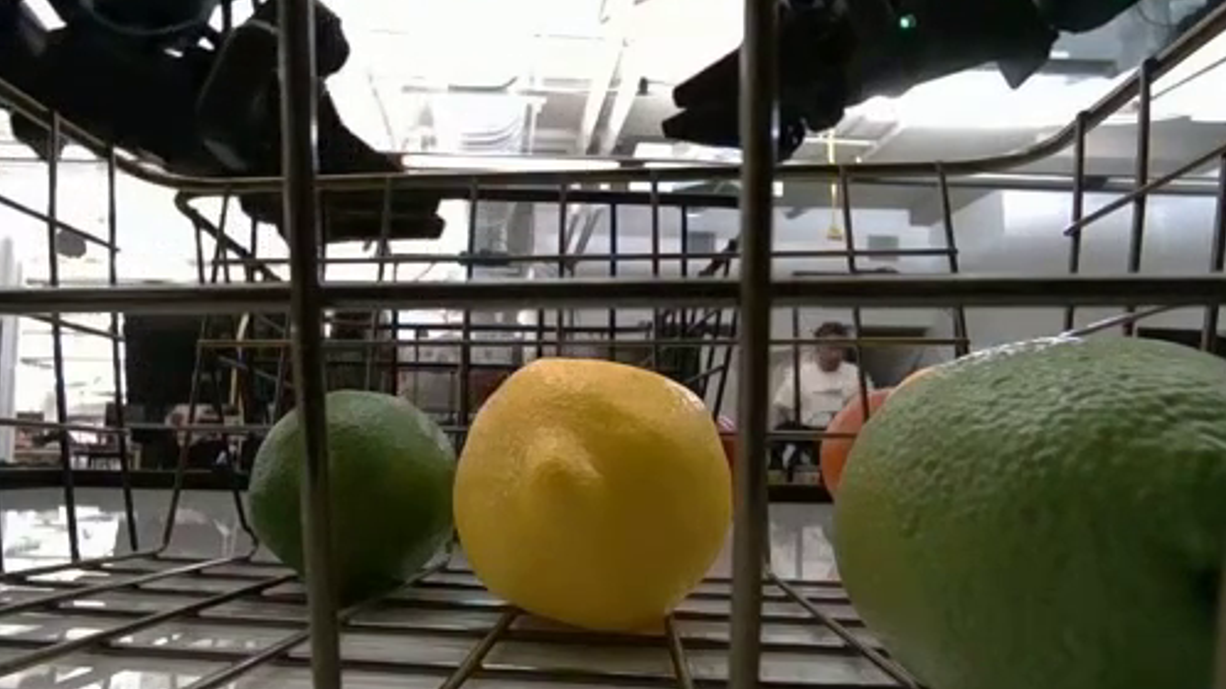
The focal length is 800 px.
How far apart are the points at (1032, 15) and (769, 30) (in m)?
0.16
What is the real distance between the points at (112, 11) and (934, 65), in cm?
45.3
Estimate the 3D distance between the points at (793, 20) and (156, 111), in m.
0.33
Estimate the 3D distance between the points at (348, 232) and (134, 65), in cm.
12.9
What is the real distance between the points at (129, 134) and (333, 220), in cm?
10.8
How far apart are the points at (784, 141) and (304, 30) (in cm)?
32.9
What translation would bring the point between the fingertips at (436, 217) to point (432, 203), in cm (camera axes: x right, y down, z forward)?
-0.1, -0.3, -2.2
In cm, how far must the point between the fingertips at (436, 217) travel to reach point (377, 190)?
4.0
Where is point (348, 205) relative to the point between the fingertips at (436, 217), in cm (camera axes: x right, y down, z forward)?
-4.0, 0.1, -3.4
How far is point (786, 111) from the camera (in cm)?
53.3
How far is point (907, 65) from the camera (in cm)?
46.0
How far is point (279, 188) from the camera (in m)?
0.37
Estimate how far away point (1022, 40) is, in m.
0.46
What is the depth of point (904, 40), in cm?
45.3
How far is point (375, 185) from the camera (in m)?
0.39
